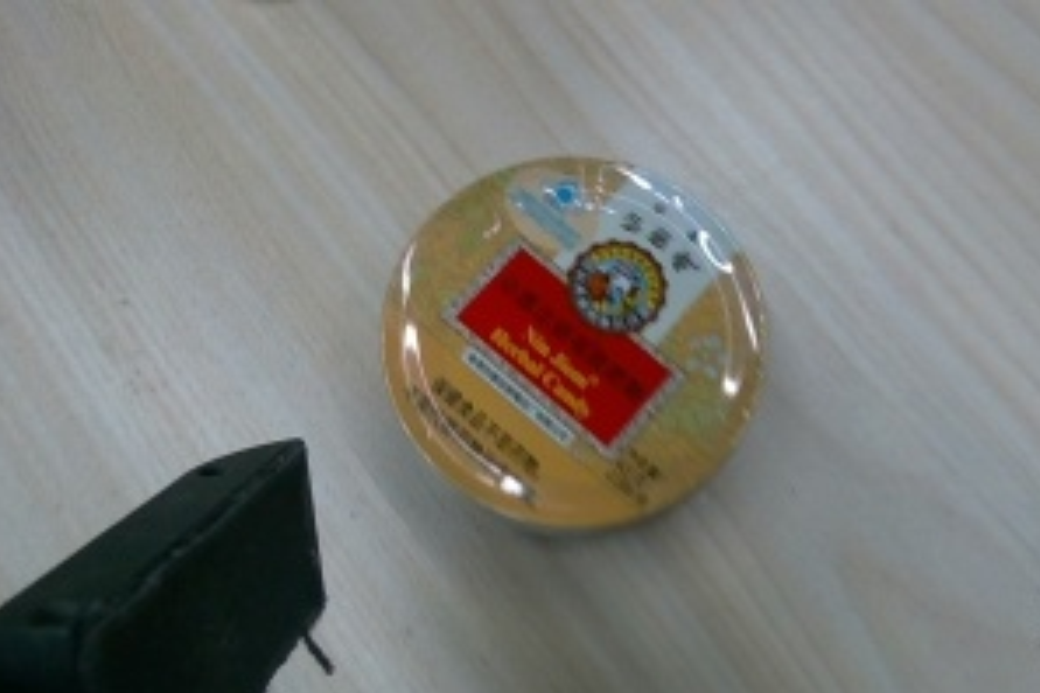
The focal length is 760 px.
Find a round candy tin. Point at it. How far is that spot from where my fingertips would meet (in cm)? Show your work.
Where the fingertips would meet: pixel (678, 463), depth ≈ 11.2 cm
Round candy tin: pixel (576, 320), depth ≈ 13.8 cm
Forward = object depth − fingertip depth = 13.8 − 11.2 = 2.6 cm
Right of the fingertips ≈ -1.7 cm
Down from the fingertips ≈ -2.4 cm
Total distance = √(forward² + right² + down²) = √(2.6² + (-1.7)² + (-2.4)²) = 3.9 cm
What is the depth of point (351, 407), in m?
0.154
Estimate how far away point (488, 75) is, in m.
0.169
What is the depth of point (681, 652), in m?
0.149
